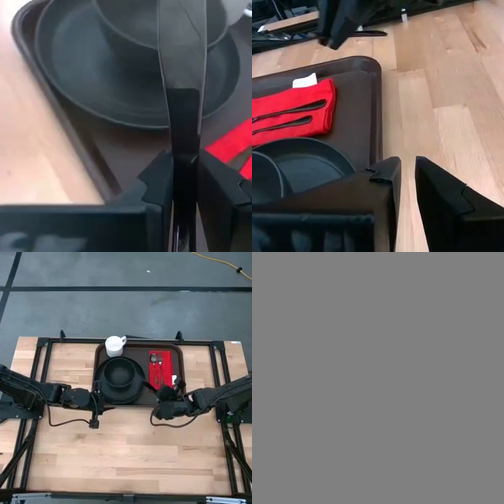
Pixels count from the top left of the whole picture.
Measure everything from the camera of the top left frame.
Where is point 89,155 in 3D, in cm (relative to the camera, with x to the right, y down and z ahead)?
(-3.7, 3.1, 24.5)

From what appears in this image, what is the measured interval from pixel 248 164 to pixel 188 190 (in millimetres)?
191

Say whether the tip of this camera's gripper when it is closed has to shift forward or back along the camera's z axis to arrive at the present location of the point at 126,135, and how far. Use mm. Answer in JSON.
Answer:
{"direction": "forward", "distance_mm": 150}

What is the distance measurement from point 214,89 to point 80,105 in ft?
0.529

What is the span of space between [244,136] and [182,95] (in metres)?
0.217

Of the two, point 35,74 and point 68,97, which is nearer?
point 68,97

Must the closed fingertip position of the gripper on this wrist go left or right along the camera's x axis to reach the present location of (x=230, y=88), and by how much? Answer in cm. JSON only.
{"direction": "right", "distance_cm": 9.9}

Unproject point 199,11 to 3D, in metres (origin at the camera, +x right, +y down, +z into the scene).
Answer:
(0.024, -0.038, 0.072)

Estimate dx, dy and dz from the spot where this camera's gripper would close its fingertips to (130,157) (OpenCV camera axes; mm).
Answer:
(-23, 14, 138)

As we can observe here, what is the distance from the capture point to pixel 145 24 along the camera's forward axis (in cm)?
30.4

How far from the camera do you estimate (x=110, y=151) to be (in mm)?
244

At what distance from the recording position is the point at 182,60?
0.252ft

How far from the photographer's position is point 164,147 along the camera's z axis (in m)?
0.253

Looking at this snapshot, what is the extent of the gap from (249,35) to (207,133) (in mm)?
227

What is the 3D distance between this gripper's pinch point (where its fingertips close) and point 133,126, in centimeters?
12.1

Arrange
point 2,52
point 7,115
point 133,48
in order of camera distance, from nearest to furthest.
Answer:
point 133,48, point 7,115, point 2,52

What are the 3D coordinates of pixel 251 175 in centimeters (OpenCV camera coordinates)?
(13.8, 5.5, 23.2)

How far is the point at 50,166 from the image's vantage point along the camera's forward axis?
23.7cm

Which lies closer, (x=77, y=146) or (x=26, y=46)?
(x=77, y=146)

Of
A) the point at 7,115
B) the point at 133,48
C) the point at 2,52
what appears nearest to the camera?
the point at 133,48

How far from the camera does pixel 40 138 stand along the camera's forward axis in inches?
9.90

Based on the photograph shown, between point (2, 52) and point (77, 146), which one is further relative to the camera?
point (2, 52)

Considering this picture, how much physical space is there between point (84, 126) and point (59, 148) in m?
0.034

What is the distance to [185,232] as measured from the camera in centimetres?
9.0

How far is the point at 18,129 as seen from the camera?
25.5 centimetres

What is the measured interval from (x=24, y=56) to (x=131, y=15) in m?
0.141

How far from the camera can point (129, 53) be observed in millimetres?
238
